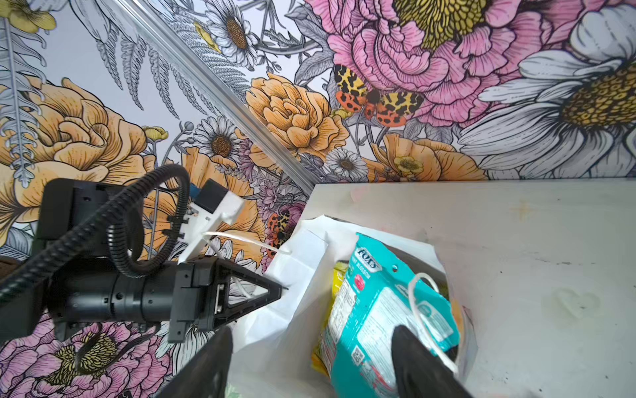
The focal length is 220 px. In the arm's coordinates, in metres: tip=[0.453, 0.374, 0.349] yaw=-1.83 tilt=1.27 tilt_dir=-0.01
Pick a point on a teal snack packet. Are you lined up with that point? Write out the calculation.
Teal snack packet: pixel (372, 307)
Where the gripper would land if lowered vertically: (470, 391)
Gap right in the picture ≈ -0.035 m
Gap up in the picture ≈ 0.056 m
Picture right, in the arm's axes = (cos(yaw), sin(yaw)) = (cos(-1.83), sin(-1.83)) = (-0.256, -0.967)
Picture up, in the arm's axes = (-sin(yaw), cos(yaw)) = (0.967, -0.256)
Move = gap right × picture right + gap up × picture up = -0.035 × (-0.256, -0.967) + 0.056 × (0.967, -0.256) = (0.063, 0.020) m
Goal = tip + move = (0.453, 0.374) + (0.063, 0.020) = (0.516, 0.394) m
Length of the move = √(0.063² + 0.020²) = 0.066 m
Lined up (within 0.02 m)? 0.066 ≥ 0.02, so no
